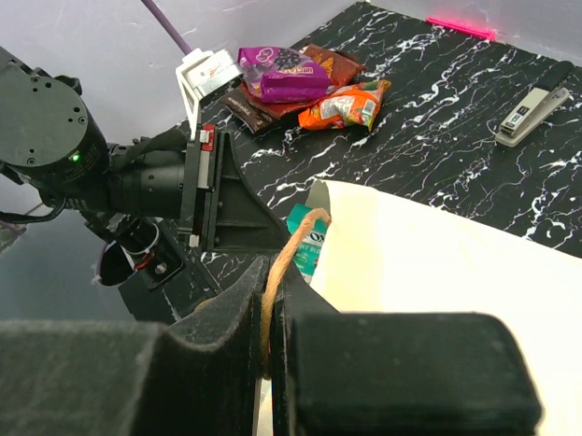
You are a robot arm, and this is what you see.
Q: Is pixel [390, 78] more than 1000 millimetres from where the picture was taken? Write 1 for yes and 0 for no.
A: 0
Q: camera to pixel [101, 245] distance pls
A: about 681 millimetres
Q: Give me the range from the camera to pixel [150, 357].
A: about 36 millimetres
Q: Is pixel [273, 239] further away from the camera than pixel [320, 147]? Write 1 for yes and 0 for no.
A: 0
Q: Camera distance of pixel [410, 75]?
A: about 722 millimetres
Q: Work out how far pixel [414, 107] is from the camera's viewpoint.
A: about 668 millimetres
